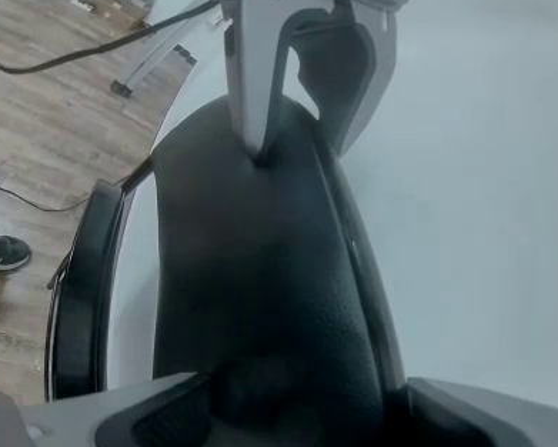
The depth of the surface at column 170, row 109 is 153.9 cm.
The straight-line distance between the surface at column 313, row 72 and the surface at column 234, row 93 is 6.5 cm.
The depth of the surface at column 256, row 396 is 8.3 cm.
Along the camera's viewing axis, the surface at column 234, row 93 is 11.9 cm out.
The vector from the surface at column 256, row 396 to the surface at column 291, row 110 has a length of 16.9 cm.
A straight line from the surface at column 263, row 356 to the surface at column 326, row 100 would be 17.2 cm long.
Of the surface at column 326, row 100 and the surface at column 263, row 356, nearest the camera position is the surface at column 263, row 356.
